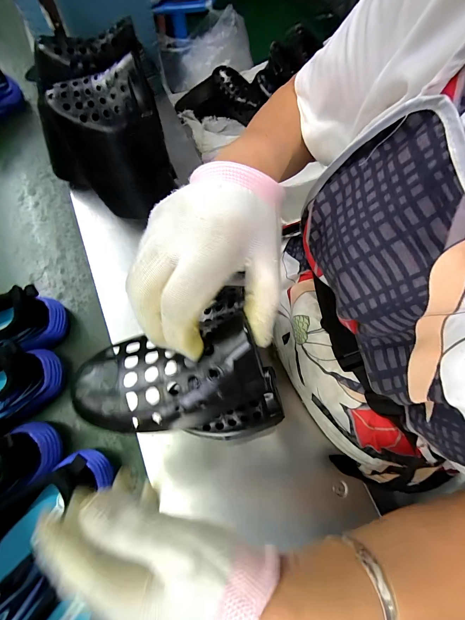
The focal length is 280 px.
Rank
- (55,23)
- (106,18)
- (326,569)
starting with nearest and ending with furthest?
1. (326,569)
2. (55,23)
3. (106,18)

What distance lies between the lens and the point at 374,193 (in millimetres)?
172

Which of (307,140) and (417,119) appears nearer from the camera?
(417,119)

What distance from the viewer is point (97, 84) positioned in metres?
0.318

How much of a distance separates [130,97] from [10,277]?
0.329m

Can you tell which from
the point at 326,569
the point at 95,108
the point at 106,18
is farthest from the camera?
the point at 106,18

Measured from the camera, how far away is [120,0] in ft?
1.553

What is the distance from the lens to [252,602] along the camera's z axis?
148 millimetres

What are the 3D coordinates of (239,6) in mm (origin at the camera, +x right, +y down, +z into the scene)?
(48, -2105, 1963)

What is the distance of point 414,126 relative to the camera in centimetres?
16.2

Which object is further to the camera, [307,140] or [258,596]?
[307,140]

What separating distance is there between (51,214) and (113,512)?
1.654 feet

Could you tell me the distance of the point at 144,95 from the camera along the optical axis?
12.74 inches

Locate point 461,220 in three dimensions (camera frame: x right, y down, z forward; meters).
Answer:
(0.116, -0.045, 0.143)

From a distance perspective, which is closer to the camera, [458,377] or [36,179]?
[458,377]

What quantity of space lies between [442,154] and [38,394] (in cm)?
44.9

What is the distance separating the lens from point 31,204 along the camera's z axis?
0.499 metres

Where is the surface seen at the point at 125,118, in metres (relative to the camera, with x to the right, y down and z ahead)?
(-0.125, -0.224, 0.331)

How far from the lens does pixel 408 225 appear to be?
0.535ft

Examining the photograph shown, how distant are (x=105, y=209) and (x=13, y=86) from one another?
0.356 m

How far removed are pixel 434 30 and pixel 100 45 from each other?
35.2 cm

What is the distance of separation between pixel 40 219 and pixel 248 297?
1.580ft

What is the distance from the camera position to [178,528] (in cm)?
15.6
